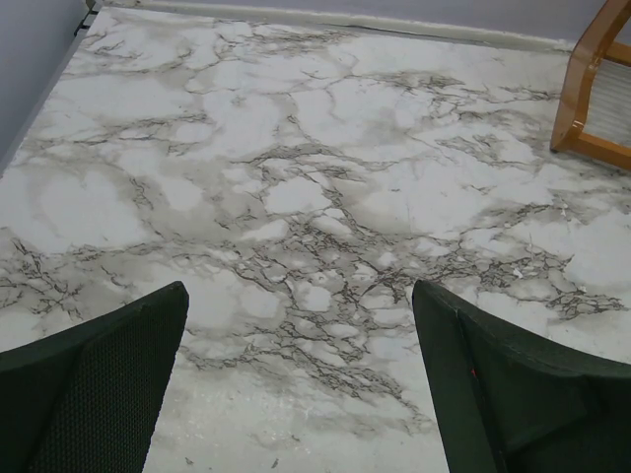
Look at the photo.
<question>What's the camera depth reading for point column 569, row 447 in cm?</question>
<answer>6</answer>
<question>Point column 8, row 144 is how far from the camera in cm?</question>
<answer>37</answer>
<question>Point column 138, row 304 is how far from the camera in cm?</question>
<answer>12</answer>
